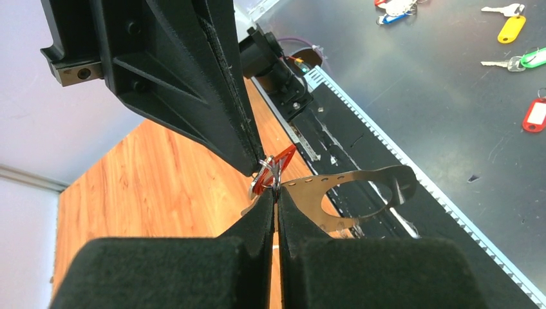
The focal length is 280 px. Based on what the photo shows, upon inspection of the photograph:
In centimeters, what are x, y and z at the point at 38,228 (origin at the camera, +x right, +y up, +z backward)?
(-67.9, -20.3, -77.9)

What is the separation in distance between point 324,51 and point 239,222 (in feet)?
1.792

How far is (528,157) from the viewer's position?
0.339 meters

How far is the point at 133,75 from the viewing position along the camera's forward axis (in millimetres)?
133

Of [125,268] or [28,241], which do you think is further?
[28,241]

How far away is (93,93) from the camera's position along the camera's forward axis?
0.746m

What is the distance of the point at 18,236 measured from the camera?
72.7 centimetres

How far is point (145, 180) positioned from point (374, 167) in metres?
0.545

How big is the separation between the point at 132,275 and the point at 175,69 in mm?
106

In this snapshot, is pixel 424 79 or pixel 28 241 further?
pixel 28 241

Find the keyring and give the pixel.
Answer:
(276,172)

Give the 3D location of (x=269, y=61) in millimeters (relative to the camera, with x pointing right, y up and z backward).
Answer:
(-15, 167, -484)

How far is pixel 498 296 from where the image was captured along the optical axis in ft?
0.988

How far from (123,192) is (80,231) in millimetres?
167

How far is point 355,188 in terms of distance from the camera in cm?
42.9

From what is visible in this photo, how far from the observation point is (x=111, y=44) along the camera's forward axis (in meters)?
0.117

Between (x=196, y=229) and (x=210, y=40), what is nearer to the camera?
(x=210, y=40)

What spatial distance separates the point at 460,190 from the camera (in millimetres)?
360
